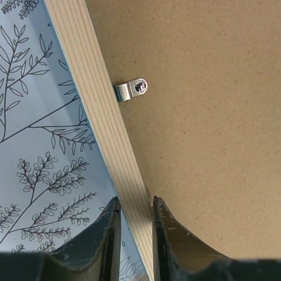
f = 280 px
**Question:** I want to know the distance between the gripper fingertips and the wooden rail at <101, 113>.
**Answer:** approx 5.4 centimeters

